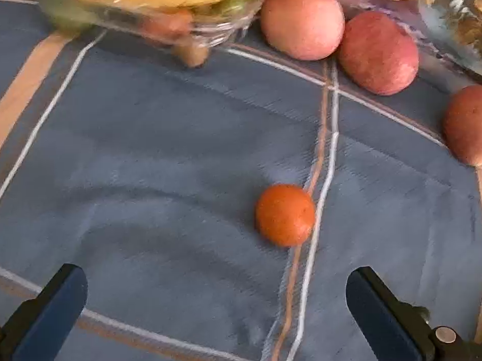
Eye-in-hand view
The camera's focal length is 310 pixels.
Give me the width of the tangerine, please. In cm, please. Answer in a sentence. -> The real-world width of the tangerine is close to 3.6 cm.
